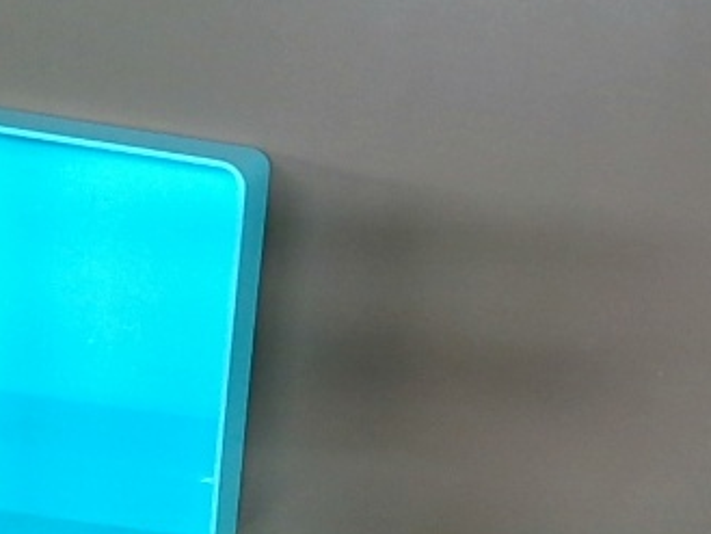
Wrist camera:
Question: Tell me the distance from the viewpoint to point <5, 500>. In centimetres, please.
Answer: 65.8 cm or so.

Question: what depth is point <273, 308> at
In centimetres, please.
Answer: Estimated at 59.7 cm.

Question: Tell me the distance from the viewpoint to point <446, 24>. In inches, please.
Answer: Estimated at 20.8 in.

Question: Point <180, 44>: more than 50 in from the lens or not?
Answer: Nope

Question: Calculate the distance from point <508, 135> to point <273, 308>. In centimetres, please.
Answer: Around 20.1 cm.

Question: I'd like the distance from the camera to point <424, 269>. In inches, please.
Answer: 22.7 in from the camera.

